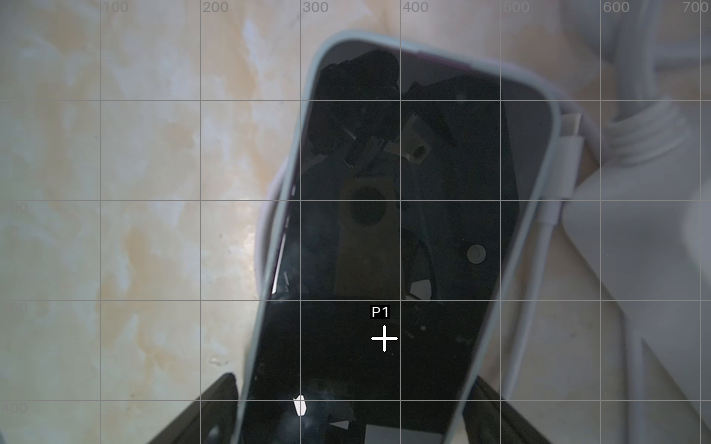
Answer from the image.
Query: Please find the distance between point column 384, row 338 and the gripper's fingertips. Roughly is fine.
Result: Point column 384, row 338 is located 25 millimetres from the end effector's fingertips.
